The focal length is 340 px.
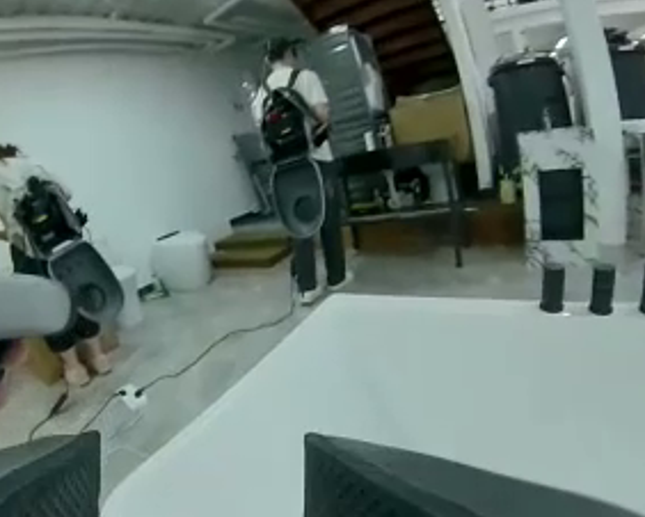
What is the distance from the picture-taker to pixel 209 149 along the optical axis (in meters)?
3.759

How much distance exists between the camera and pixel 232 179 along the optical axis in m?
4.093

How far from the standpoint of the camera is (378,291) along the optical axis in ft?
7.590

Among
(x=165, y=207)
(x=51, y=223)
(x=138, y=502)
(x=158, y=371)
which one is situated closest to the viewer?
(x=138, y=502)

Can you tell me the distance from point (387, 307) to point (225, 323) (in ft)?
5.265

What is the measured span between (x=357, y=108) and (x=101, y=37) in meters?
2.405

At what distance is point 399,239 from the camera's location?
119.03 inches

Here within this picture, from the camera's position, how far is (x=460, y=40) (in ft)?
8.407

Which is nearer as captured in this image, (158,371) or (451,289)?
(158,371)

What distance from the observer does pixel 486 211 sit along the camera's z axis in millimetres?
2675

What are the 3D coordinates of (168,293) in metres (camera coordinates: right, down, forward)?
(-1.385, 0.328, 2.897)

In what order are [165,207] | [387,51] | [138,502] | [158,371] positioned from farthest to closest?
[387,51]
[165,207]
[158,371]
[138,502]

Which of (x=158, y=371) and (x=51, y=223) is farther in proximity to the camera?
(x=158, y=371)

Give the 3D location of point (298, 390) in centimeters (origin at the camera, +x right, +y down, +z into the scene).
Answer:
(-3.4, 23.0, 58.9)

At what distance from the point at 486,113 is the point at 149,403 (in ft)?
10.721

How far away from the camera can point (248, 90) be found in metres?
4.363

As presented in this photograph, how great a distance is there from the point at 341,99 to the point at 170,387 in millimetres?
2834

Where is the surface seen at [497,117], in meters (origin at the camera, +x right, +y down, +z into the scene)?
(1.471, -1.112, 2.778)

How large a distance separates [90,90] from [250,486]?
134.26 inches

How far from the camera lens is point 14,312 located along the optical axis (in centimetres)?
9.7

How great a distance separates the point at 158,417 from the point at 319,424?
111.0cm

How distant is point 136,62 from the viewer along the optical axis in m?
2.893

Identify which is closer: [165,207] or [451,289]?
[451,289]
